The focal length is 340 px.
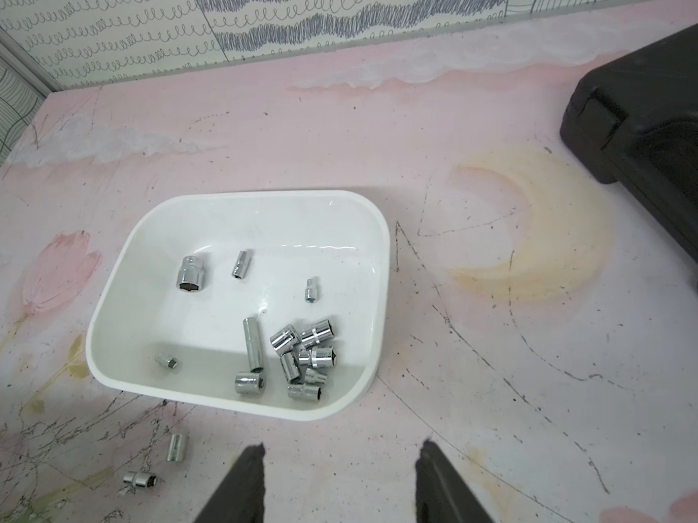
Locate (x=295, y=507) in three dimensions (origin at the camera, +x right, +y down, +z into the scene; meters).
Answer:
(-0.040, 0.170, 0.247)

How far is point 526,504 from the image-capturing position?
0.222m

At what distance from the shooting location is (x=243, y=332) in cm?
31.6

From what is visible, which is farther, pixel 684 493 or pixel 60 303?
pixel 60 303

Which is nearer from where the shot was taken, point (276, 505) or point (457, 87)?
point (276, 505)

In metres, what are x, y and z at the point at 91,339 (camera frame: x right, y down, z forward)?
(-0.212, 0.060, 0.269)

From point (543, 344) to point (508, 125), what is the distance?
0.212 meters

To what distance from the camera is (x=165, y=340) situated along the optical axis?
32.8cm

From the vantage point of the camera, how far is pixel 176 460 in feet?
0.887

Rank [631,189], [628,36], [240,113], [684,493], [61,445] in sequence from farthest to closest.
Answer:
[240,113] → [628,36] → [61,445] → [631,189] → [684,493]

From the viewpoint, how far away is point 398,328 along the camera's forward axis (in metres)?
0.291

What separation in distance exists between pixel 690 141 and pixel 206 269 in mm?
421

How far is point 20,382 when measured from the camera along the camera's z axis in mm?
349

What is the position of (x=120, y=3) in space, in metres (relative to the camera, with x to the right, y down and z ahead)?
(-0.347, -0.363, 0.506)

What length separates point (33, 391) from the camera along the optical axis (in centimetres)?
34.0

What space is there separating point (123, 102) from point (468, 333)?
0.623 metres

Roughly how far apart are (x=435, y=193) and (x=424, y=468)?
286 mm

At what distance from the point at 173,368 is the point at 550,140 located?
1.364 feet

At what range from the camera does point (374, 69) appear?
44.5 centimetres

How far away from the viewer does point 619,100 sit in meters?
0.267

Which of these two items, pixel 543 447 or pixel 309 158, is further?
pixel 309 158

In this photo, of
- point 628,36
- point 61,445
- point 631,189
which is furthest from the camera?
point 628,36

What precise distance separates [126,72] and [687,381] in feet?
2.740
